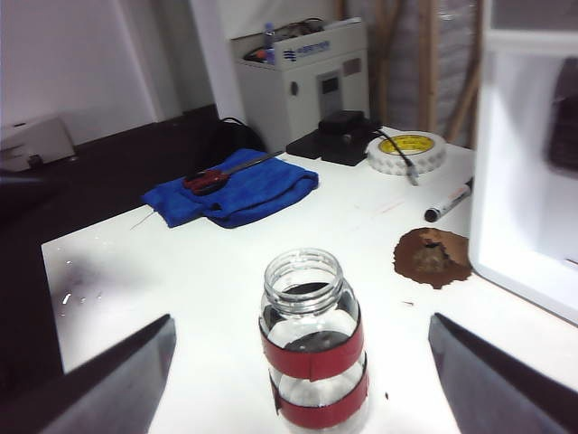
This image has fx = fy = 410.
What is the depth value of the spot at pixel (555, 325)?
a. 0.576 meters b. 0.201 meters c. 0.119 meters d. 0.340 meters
d.
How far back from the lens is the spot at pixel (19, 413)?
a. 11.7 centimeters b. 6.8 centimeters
b.
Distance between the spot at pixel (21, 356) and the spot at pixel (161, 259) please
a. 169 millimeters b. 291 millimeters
a.
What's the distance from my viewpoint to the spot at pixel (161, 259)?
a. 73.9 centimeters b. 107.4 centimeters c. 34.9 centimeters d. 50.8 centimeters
d.
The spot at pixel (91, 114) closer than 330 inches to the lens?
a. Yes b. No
a.
